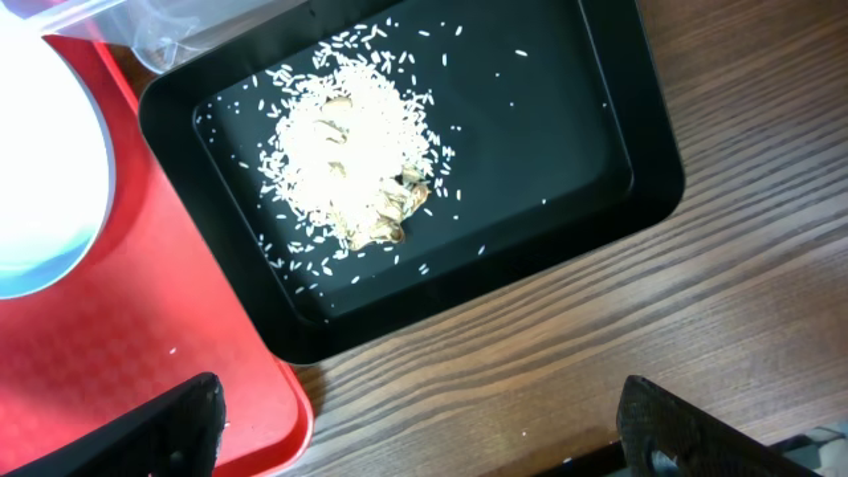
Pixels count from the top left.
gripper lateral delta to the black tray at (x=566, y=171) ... 0.093m to the right
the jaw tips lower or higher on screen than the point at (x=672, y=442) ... higher
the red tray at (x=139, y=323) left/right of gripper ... left
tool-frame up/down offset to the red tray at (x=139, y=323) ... 0.110m down
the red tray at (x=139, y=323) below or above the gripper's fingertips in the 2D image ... above
